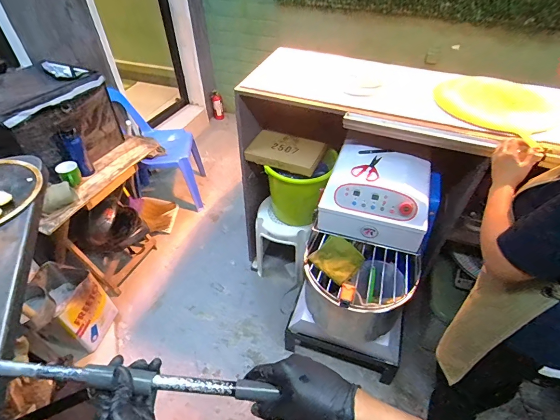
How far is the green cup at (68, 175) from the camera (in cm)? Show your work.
Edges: (61, 162), (78, 185)
Physical span ≈ 12.3 cm
Span in pixels = √((78 - 61)² + (185 - 162)²) = 29 px
Focal length ≈ 340 px
Depth = focal length × physical span / span in pixels = 340 × 12.3 / 29 = 144.2 cm
